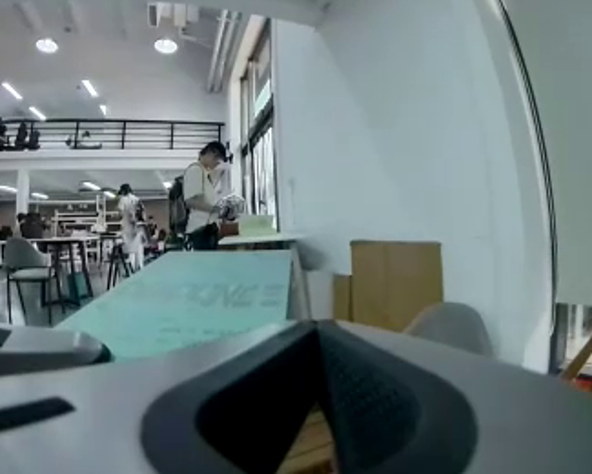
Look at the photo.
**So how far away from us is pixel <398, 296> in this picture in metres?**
Around 1.24 m.

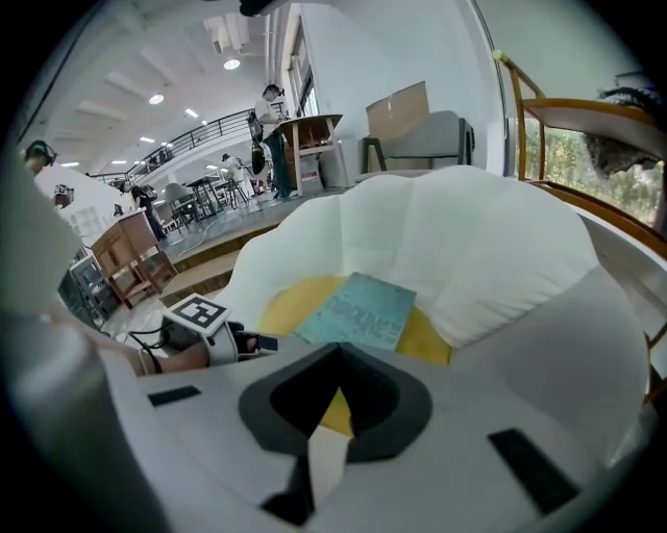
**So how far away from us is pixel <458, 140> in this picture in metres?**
Around 0.49 m.

